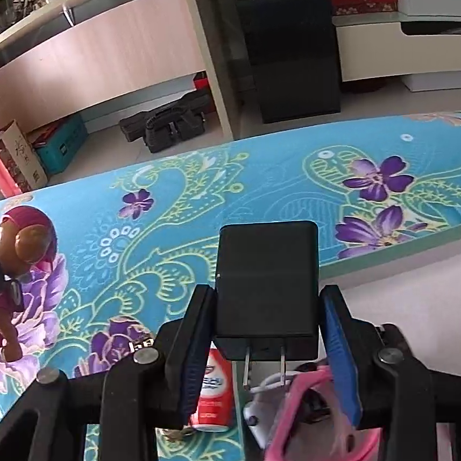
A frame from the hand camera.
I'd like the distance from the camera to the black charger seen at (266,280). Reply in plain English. In camera coordinates, the black charger seen at (266,280) has a depth of 0.116 metres.
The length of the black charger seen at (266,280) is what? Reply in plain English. The object referred to as the black charger seen at (266,280) is roughly 0.053 metres long.
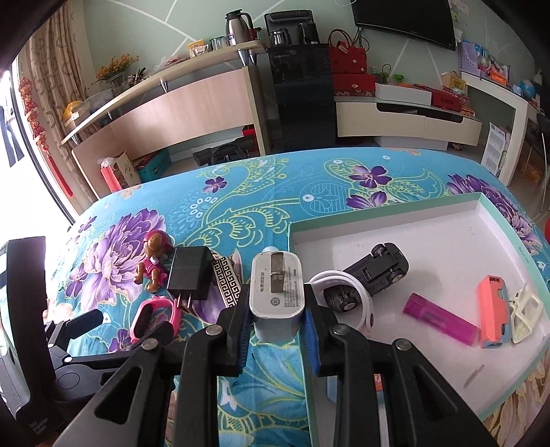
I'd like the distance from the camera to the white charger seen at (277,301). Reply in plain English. In camera coordinates, the white charger seen at (277,301) has a depth of 0.099 metres.
